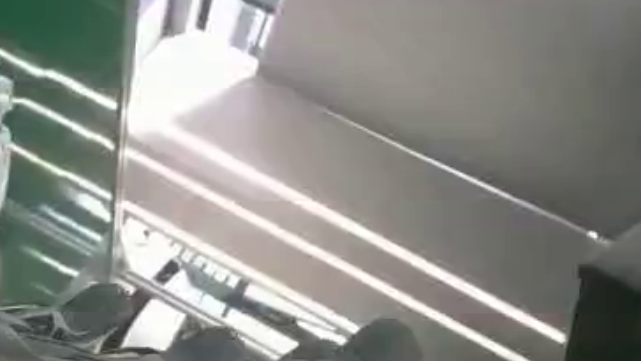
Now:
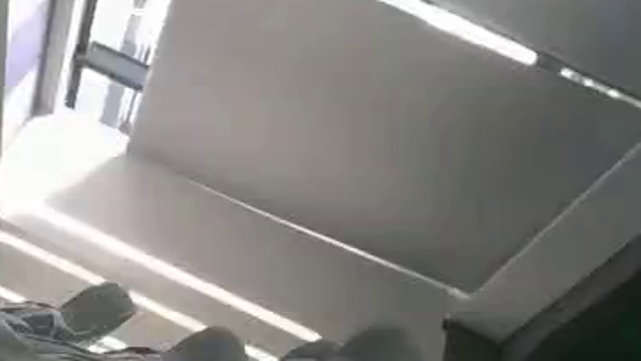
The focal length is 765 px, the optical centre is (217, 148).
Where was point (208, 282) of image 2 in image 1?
[334, 210]
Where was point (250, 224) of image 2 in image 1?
[379, 154]
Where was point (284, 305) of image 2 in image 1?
[411, 240]
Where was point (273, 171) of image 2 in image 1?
[406, 101]
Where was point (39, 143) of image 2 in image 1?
[169, 63]
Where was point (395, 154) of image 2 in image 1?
[540, 87]
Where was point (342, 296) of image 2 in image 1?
[473, 235]
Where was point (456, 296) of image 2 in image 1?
[597, 242]
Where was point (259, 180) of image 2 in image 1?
[391, 109]
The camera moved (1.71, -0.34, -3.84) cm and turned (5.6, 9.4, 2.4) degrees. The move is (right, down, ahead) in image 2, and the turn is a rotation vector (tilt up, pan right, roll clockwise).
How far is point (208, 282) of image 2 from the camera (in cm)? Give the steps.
Same point in image 1: (334, 210)
Lens distortion: small
Corrected for the turn = (334, 210) rotated by (-5.6, -9.4, -2.4) degrees = (212, 283)
Parallax in x = 212 - 208 = 4 px, too small to triangulate
Estimated depth: about 428.8 cm
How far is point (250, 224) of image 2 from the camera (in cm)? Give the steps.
Same point in image 1: (379, 154)
Lens distortion: small
Corrected for the turn = (379, 154) rotated by (-5.6, -9.4, -2.4) degrees = (253, 224)
Parallax in x = 253 - 250 = 3 px, too small to triangulate
Estimated depth: about 459.3 cm
